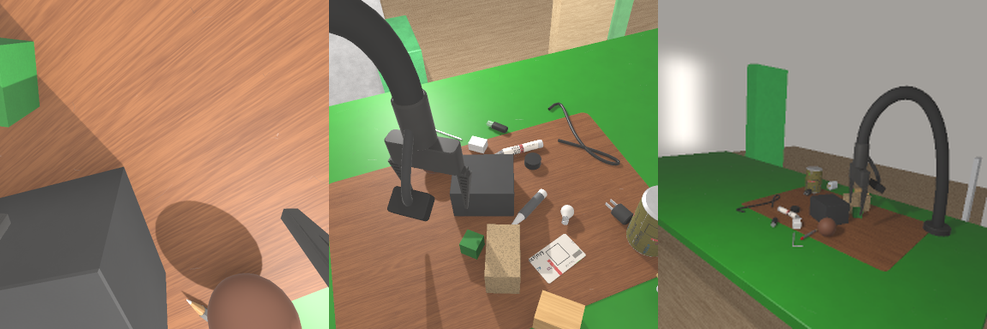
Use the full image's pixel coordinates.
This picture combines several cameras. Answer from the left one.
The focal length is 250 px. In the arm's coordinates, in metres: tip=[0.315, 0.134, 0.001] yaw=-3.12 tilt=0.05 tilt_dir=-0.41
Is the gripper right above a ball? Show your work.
Ball: pixel (250, 304)
Going straight down, the gripper lands at: (150, 146)
Offset right in the picture ≈ 0.059 m
Offset up in the picture ≈ -0.086 m
Picture right, in the arm's axes = (cos(yaw), sin(yaw)) = (cos(-3.12), sin(-3.12)) = (-1.000, -0.022)
Picture up, in the arm's axes = (-sin(yaw), cos(yaw)) = (0.022, -1.000)
Move = offset right · picture right + offset up · picture up = 0.059 · (-1.000, -0.022) + (-0.086) · (0.022, -1.000) = (-0.061, 0.085) m
Target = tip + move = (0.315, 0.134) + (-0.061, 0.085) = (0.254, 0.219) m
Length of the move = √((-0.061)² + 0.085²) = 0.105 m
Lined up (within 0.02 m)? 0.105 ≥ 0.02, so no
